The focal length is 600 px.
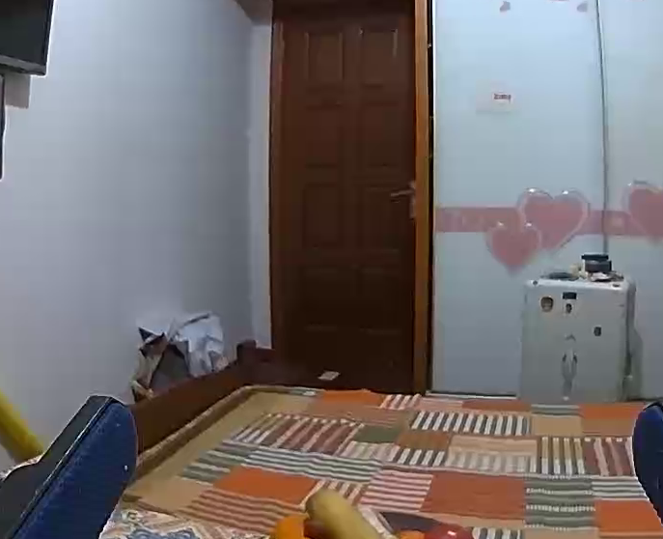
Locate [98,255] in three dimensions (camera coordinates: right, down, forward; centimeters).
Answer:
(-81.6, -4.3, 198.4)

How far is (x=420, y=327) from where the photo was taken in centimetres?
238.5

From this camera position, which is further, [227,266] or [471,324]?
[227,266]

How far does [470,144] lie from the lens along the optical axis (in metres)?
2.302

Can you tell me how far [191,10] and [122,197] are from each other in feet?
3.232

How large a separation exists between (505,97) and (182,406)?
1.692 meters

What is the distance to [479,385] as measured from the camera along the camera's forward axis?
2.364m

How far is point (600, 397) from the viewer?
6.043ft

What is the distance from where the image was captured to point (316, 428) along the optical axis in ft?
4.521

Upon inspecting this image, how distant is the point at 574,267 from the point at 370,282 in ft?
4.039

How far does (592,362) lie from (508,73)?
1.174 metres

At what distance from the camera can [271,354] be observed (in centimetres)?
329.0

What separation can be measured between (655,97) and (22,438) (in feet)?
8.271

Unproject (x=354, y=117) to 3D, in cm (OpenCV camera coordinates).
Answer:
(11.4, -78.3, 301.7)

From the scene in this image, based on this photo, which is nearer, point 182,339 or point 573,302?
point 573,302

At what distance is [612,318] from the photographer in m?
1.798

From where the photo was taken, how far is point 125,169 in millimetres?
2124

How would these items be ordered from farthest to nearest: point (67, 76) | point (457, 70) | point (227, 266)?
point (227, 266), point (457, 70), point (67, 76)

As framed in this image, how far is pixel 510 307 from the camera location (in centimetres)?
230.4

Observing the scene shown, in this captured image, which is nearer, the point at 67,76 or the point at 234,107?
the point at 67,76

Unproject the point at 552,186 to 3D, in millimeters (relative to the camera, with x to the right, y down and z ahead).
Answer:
(862, -320, 2209)

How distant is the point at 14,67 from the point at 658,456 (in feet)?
5.679

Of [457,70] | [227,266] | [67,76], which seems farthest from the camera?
[227,266]
